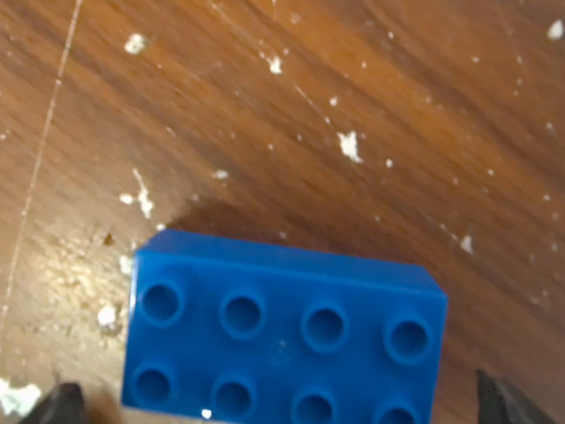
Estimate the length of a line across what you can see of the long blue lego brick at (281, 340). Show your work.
Actual size ≈ 6.2 cm
Edges: (130, 318), (438, 363)
Apparent size = √((438 - 130)² + (363 - 318)²) = 311 px
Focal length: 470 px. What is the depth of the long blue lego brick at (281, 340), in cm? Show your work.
Depth = focal length · actual size / apparent size = 470 · 6.2 / 311 = 9.4 cm
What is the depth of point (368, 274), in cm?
9.8
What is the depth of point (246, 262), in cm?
9.4
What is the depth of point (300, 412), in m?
0.092
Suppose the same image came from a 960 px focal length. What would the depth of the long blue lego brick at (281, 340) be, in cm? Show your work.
Depth = focal length · actual size / apparent size = 960 · 6.2 / 311 = 19.1 cm
